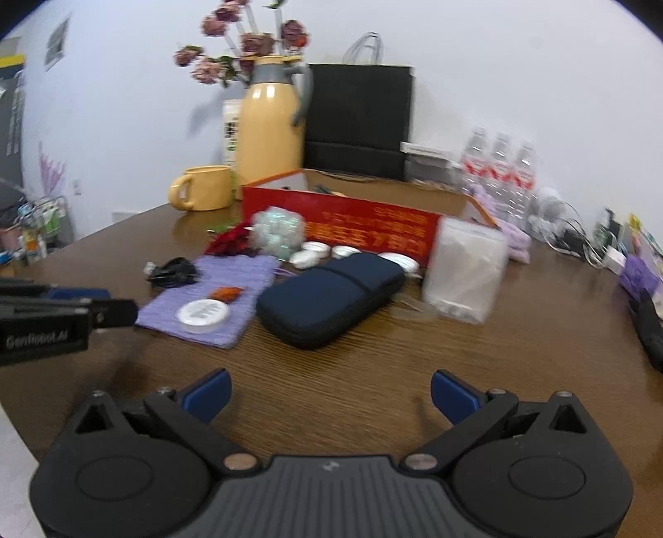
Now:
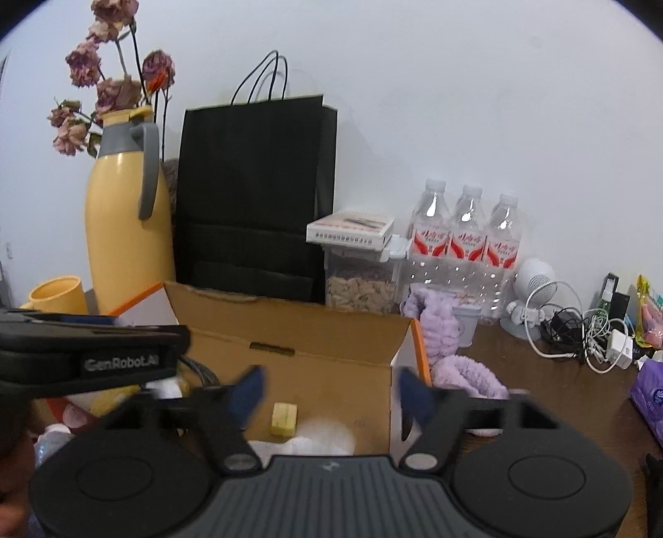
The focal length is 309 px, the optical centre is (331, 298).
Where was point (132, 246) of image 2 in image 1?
[281, 143]
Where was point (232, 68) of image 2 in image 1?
[333, 39]
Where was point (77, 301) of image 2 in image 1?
[226, 177]
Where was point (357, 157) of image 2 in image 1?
[426, 108]
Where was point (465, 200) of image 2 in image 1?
[498, 142]
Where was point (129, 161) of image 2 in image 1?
[280, 89]
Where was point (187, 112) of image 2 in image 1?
[311, 65]
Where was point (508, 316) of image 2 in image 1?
[530, 225]
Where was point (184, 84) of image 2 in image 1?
hidden
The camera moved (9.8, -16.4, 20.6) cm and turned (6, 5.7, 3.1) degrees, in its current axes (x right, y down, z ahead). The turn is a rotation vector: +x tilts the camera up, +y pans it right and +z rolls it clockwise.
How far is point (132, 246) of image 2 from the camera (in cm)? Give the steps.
Match in image 1: (281, 143)
Lens distortion: too large to triangulate
Estimated depth ≈ 34.0 cm
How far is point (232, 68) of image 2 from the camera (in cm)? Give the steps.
Match in image 1: (333, 39)
Lens distortion: too large to triangulate
Estimated depth ≈ 44.3 cm
